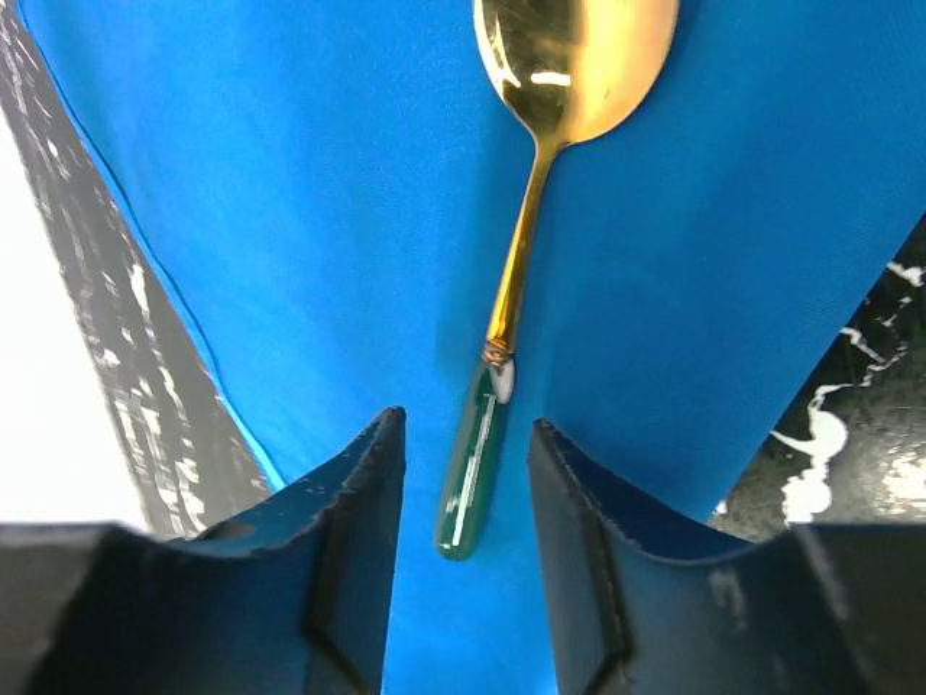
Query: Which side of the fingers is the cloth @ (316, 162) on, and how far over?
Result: Left by 4 centimeters
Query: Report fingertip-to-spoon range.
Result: Approx. 9 centimeters
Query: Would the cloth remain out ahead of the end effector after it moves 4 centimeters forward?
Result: Yes
